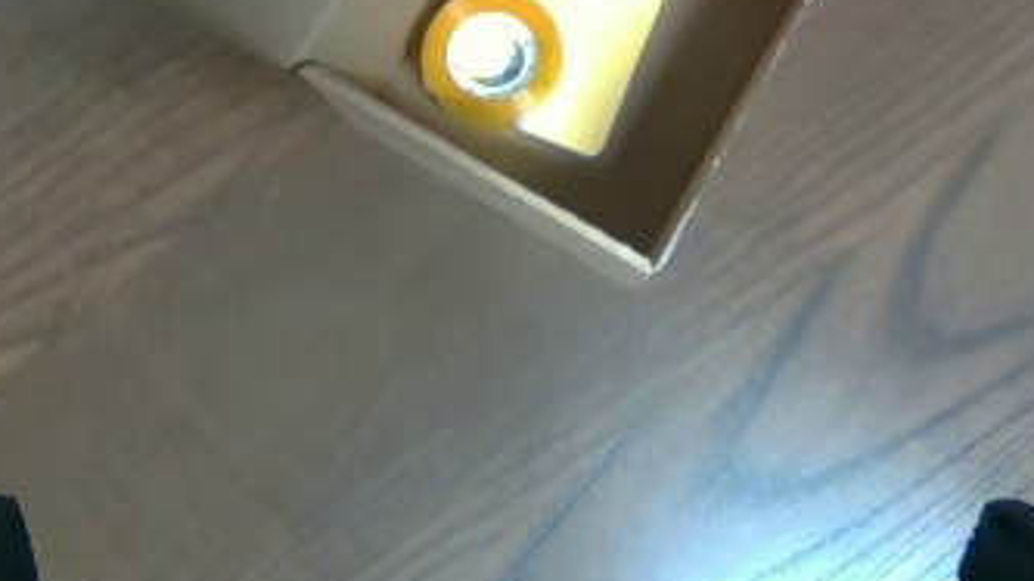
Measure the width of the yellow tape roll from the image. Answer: Approximately 2.1 inches.
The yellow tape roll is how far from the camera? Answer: Approximately 15.9 inches.
